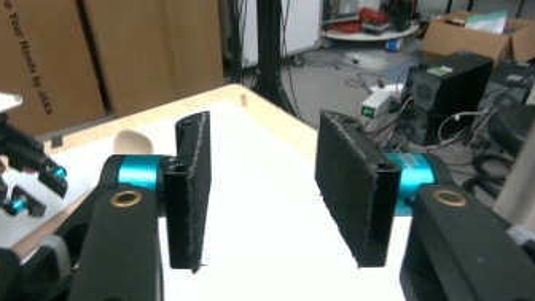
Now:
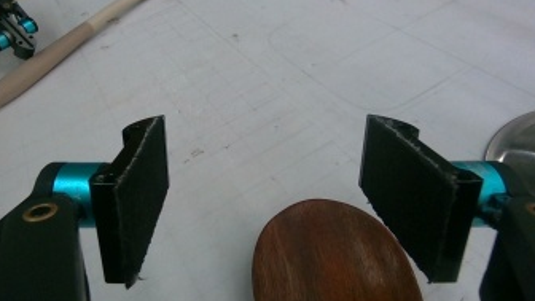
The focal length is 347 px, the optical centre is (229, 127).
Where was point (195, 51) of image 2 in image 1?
hidden
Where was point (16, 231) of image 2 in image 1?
on the gripper
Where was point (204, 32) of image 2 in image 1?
hidden
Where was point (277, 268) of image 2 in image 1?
out of view
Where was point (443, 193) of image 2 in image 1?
on the gripper
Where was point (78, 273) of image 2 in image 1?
on the gripper
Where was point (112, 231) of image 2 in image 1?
on the gripper
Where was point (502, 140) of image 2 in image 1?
out of view
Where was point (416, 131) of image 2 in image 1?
on the gripper
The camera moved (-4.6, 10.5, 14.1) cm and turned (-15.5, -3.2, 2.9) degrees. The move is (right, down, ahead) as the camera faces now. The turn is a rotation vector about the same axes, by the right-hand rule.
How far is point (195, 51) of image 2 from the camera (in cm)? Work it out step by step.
Same point in image 1: hidden, so can't triangulate
Estimated depth ≈ 32.6 cm
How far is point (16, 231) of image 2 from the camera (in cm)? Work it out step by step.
Same point in image 1: it moves with the camera, so can't triangulate
Estimated depth ≈ 5.9 cm
